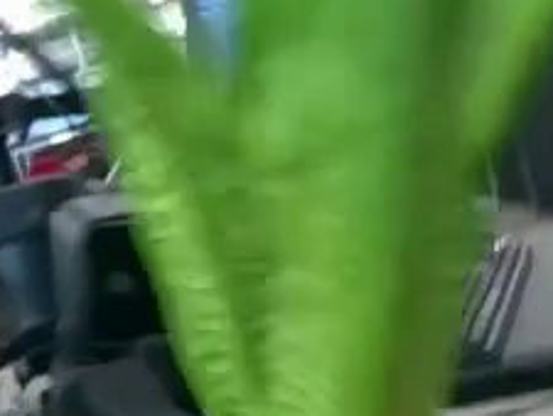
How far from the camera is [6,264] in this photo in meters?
0.302

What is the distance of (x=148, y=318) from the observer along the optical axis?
26.6cm

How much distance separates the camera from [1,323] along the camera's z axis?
0.302m

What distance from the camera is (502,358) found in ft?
2.797

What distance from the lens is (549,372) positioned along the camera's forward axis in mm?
844
